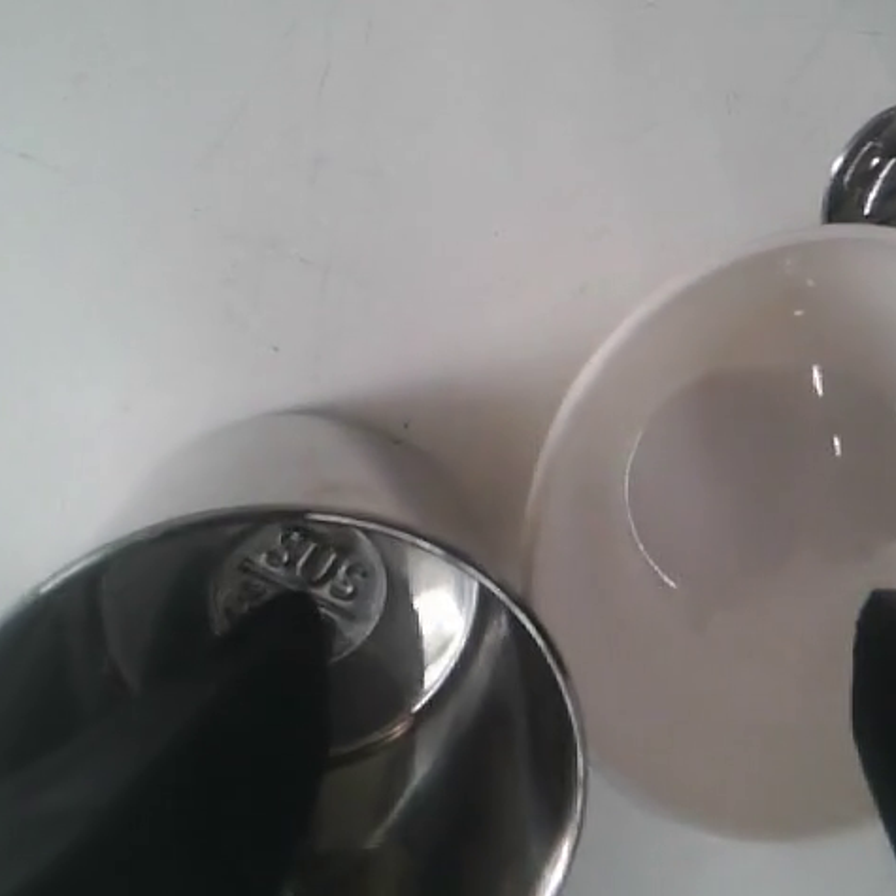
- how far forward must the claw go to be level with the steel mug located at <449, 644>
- 0.073 metres
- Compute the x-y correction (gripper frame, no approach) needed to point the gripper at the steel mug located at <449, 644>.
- left: 0.030 metres, down: 0.048 metres
